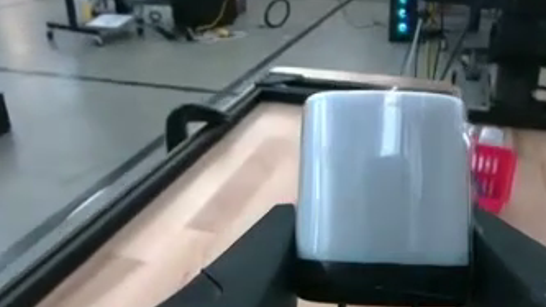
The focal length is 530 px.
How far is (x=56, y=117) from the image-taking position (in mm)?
2954

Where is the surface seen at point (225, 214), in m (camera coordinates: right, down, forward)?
(-0.044, 0.058, 0.524)

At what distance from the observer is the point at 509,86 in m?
0.674

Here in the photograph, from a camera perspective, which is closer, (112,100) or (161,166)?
(161,166)

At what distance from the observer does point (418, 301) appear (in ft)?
0.266

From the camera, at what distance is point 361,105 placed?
85mm

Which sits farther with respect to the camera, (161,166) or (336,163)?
(161,166)

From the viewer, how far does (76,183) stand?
231.6 cm

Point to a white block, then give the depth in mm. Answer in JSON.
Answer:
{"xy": [382, 199], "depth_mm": 81}

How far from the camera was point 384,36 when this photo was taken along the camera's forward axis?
13.589 feet

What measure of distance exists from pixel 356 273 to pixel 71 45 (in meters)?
4.458

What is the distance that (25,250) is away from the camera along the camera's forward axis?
75.38 inches

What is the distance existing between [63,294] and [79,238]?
0.180 ft

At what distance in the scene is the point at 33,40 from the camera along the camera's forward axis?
14.206ft

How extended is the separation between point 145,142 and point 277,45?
174.1 cm

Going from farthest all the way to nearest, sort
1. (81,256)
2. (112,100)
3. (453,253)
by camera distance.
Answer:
1. (112,100)
2. (81,256)
3. (453,253)

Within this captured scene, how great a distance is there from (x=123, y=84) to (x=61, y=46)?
1074 millimetres

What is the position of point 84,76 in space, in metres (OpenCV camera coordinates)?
(-1.202, -0.500, 3.524)
